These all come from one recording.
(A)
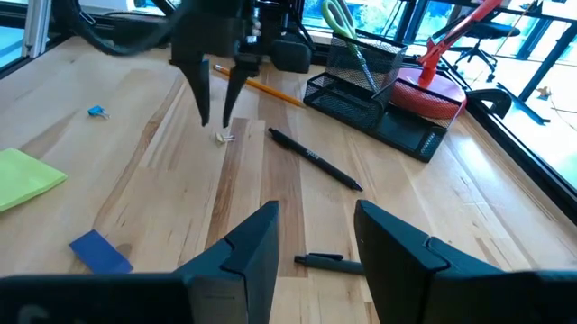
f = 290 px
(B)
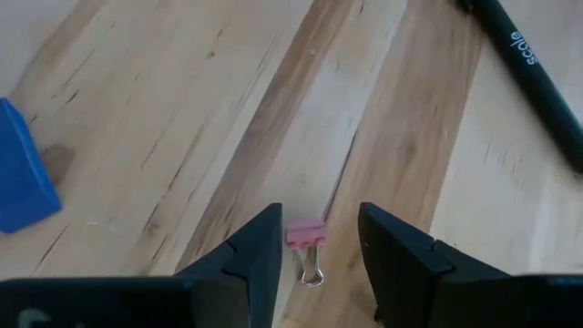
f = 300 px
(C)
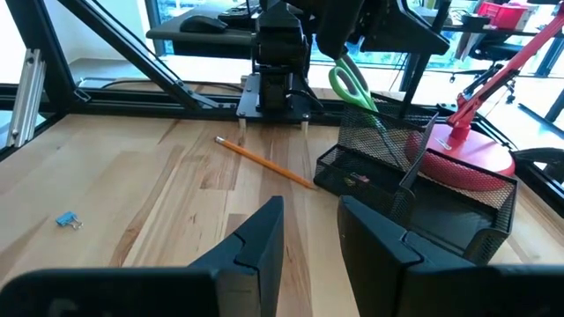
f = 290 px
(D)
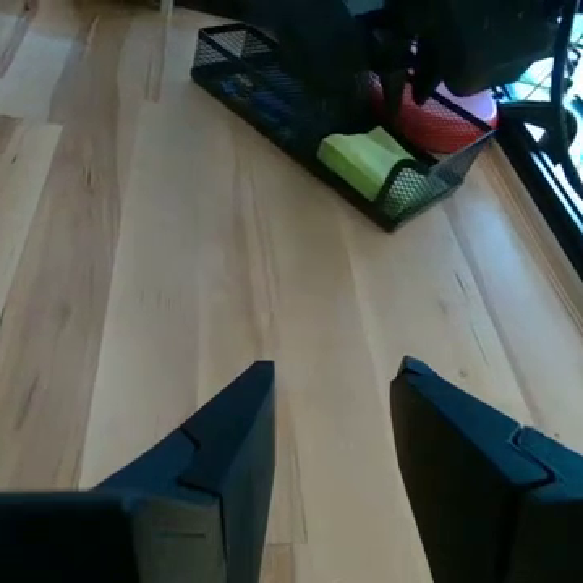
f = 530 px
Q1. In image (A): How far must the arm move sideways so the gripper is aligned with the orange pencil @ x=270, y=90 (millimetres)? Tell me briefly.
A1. It comes to 51 millimetres left.

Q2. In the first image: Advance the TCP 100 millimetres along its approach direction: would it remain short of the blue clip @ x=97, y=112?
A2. Yes

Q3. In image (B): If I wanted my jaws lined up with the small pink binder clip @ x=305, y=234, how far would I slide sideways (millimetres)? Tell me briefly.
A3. Best guess: 7 millimetres left.

